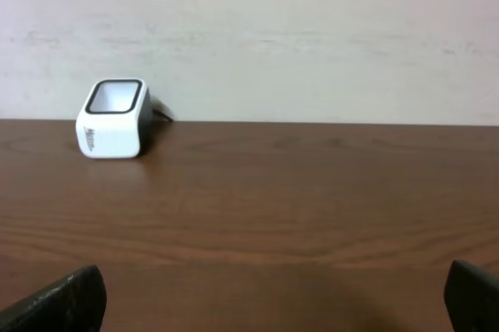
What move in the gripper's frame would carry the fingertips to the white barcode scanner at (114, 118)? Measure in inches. Move 8.5 in to the left, 1.9 in down and 14.7 in forward.
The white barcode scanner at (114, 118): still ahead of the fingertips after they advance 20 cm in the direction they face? Yes
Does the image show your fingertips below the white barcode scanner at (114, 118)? Yes.
